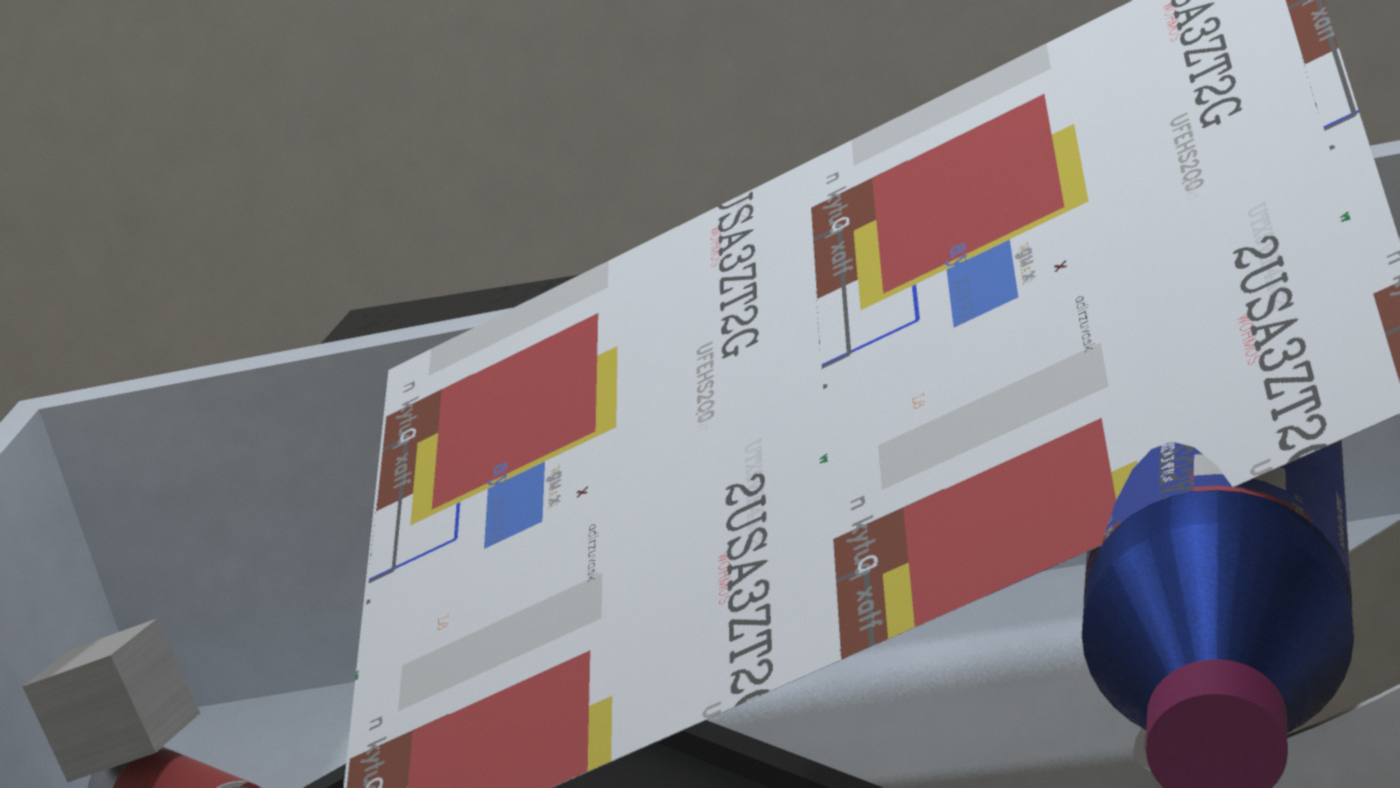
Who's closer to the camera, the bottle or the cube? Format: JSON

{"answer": "bottle"}

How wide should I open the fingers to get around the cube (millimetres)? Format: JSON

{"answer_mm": 45}

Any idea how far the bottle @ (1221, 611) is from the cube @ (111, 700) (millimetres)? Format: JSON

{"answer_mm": 398}

